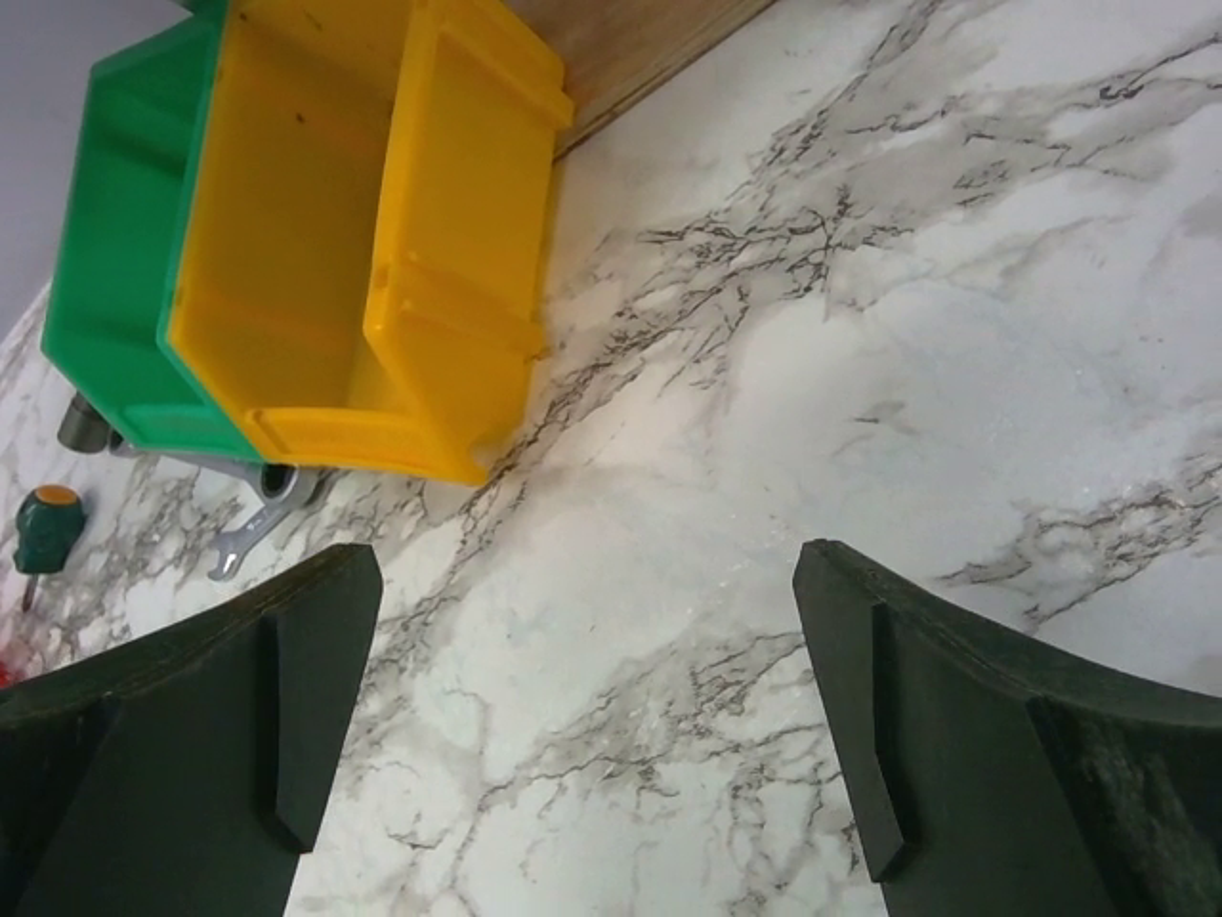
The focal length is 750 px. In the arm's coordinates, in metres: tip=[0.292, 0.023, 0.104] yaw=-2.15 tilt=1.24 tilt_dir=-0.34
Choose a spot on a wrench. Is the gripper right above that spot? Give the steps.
Wrench: pixel (302, 488)
Spot straight below the gripper: (771, 602)
Gap right in the image ~ -0.219 m
Gap up in the image ~ 0.066 m
Image right, in the arm's axes = (cos(yaw), sin(yaw)) = (cos(-2.15), sin(-2.15)) = (-0.547, -0.837)
Image up, in the arm's axes = (-sin(yaw), cos(yaw)) = (0.837, -0.547)
Move = gap right * image right + gap up * image up = -0.219 * (-0.547, -0.837) + 0.066 * (0.837, -0.547) = (0.175, 0.147) m
Target = tip + move = (0.292, 0.023) + (0.175, 0.147) = (0.467, 0.170) m
Distance to move = sqrt(0.175**2 + 0.147**2) = 0.229 m
Lined up (within 0.02 m)? 0.229 >= 0.02, so no
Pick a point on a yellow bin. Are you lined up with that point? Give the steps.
Yellow bin: pixel (337, 237)
Spot straight below the gripper: (771, 602)
Gap right in the image ~ -0.171 m
Gap up in the image ~ 0.166 m
Image right, in the arm's axes = (cos(yaw), sin(yaw)) = (cos(-2.15), sin(-2.15)) = (-0.547, -0.837)
Image up, in the arm's axes = (-sin(yaw), cos(yaw)) = (0.837, -0.547)
Move = gap right * image right + gap up * image up = -0.171 * (-0.547, -0.837) + 0.166 * (0.837, -0.547) = (0.232, 0.052) m
Target = tip + move = (0.292, 0.023) + (0.232, 0.052) = (0.524, 0.075) m
Distance to move = sqrt(0.232**2 + 0.052**2) = 0.238 m
Lined up (within 0.02 m)? 0.238 >= 0.02, so no
